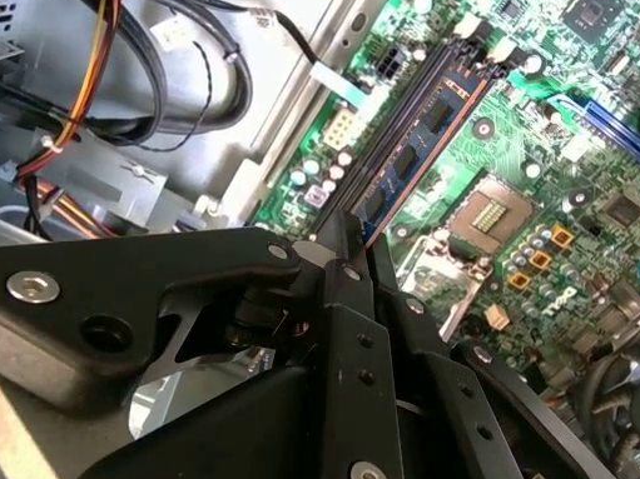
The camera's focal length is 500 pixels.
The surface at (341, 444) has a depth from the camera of 6.5 cm.
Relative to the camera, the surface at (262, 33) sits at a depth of 26.0 cm.
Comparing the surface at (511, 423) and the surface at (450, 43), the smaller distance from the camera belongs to the surface at (511, 423).
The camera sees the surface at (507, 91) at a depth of 25.8 cm.
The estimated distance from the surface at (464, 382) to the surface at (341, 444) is 3.8 cm.
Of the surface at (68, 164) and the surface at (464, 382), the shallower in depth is the surface at (464, 382).
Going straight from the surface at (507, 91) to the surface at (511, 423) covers 20.3 cm.
